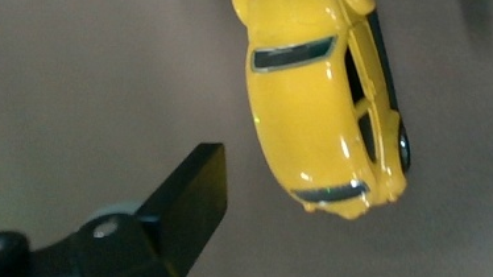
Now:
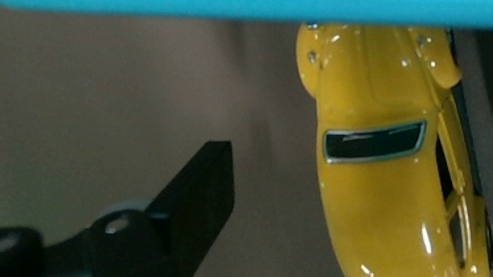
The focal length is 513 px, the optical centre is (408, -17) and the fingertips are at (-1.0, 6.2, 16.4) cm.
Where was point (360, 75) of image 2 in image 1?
[282, 1]
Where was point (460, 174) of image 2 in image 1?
[371, 84]
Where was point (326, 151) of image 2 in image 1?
[253, 64]
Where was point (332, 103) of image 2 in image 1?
[259, 25]
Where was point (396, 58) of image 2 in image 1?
out of view
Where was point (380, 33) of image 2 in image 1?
out of view
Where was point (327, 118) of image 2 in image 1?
[255, 38]
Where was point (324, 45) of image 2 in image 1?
out of view
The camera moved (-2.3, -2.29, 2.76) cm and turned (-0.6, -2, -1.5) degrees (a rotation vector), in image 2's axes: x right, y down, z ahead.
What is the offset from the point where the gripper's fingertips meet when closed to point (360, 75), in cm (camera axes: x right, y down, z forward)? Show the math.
Same point in image 1: (282, 1)
Lens distortion: small
Without the rotation = (282, 1) rotated by (0.6, 2, 1.5) degrees = (301, -8)
Disparity in y = -8 - 75 = -83 px
Pixels from centre = -8 - (-17) = 9 px
Depth = (focal length · move down - pixels from centre · move ahead) / disparity = (513 · (-2.29) - 9 · 2.76) / (-83) = (-1174.77 - 24.84) / (-83) = -1199.61 / (-83) = 14.5 cm
Right of the camera = (x - centre x) · depth / focal length = (360 - 408) · 14.5 / 513 = -1.4 cm
Down from the camera = (y - centre y) · depth / focal length = (75 - (-17)) · 14.5 / 513 = 2.6 cm
From the fingertips = (right, down, depth) - fingertips = (-1.4, 2.6, 14.5) - (-1.0, 6.2, 16.4) = (-0.4, -3.6, -1.9) cm
If I closed now, would that point be between the fingertips? no
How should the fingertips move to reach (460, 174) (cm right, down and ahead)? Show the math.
Same point in image 1: (371, 84)
Lens distortion: small
Without the rotation = (371, 84) rotated by (0.6, 2, 1.5) degrees = (386, 77)
Disparity in y = 77 - 174 = -97 px
Pixels from centre = 77 - (-17) = 94 px
Depth = (focal length · move down - pixels from centre · move ahead) / disparity = (513 · (-2.29) - 94 · 2.76) / (-97) = (-1174.77 - 259.44) / (-97) = -1434.21 / (-97) = 14.8 cm
Right of the camera = (x - centre x) · depth / focal length = (460 - 408) · 14.8 / 513 = 1.5 cm
Down from the camera = (y - centre y) · depth / focal length = (174 - (-17)) · 14.8 / 513 = 5.5 cm
From the fingertips = (right, down, depth) - fingertips = (1.5, 5.5, 14.8) - (-1.0, 6.2, 16.4) = (2.5, -0.7, -1.6) cm
If I closed now, would that point be between the fingertips? maybe
